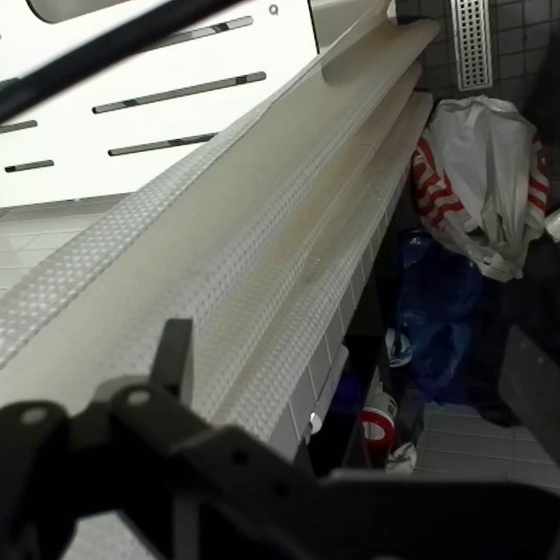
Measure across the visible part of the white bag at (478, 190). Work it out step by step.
Actual span ~ 36.5 cm
Edges: (449, 249), (517, 113)
Span in pixels = sqrt((517 - 449)**2 + (249 - 113)**2) = 152 px
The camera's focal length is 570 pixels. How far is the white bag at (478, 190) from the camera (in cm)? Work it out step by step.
Depth = focal length * actual span / span in pixels = 570 * 36.5 / 152 = 136.9 cm
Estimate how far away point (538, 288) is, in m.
1.644
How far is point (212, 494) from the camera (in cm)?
8.5
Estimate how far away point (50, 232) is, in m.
1.369
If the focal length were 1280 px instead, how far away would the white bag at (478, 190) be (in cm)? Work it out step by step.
Depth = focal length * actual span / span in pixels = 1280 * 36.5 / 152 = 307.4 cm
